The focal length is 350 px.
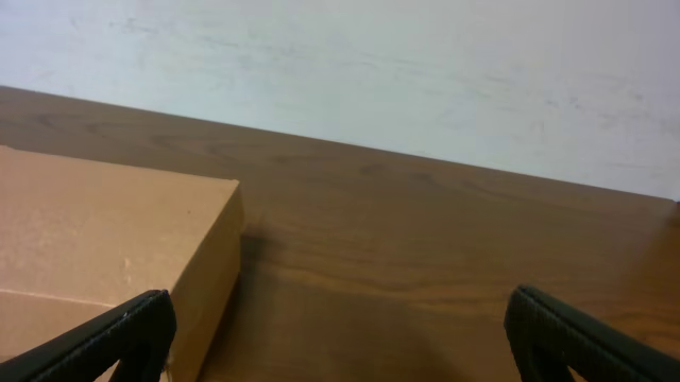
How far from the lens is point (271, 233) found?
0.38 meters

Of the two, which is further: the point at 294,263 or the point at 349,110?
the point at 349,110

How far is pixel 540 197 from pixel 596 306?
230 mm

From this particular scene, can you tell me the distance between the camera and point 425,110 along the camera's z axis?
57.6 cm

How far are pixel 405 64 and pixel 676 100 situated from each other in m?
0.43

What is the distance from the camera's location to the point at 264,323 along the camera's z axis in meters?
0.28

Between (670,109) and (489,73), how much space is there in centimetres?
29.5

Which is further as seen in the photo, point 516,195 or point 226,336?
point 516,195

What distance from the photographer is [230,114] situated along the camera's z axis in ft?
1.99

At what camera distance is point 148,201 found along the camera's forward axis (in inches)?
9.01

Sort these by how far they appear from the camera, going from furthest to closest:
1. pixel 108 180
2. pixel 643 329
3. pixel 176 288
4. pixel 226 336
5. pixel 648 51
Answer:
pixel 648 51, pixel 643 329, pixel 226 336, pixel 108 180, pixel 176 288

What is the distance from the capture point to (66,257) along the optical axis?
17.7 centimetres

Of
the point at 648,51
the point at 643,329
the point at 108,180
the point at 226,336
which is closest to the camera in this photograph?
the point at 108,180

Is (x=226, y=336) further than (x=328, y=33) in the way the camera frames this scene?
No

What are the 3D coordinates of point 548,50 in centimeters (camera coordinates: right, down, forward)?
(32.1, -21.1, 51.8)

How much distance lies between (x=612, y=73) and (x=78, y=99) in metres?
0.91

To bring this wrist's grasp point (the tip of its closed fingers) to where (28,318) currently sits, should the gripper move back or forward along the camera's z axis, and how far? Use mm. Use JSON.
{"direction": "forward", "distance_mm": 66}

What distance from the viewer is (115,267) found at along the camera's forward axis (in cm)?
17.6

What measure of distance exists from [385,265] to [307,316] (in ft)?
0.35

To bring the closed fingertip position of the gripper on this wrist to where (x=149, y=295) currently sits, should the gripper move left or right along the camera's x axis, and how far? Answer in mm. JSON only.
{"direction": "left", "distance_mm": 47}

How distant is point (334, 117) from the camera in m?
0.59

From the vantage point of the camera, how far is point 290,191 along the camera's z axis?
0.46 metres

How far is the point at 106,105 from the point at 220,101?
0.694 ft

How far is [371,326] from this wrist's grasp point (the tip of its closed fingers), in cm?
21.7

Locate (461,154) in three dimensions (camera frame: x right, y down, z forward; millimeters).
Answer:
(221, -62, 609)

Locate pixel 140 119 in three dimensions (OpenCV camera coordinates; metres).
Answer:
(-0.335, -0.120, 0.586)

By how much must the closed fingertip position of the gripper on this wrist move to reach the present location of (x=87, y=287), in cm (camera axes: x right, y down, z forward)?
(-11.9, 1.2, 6.8)
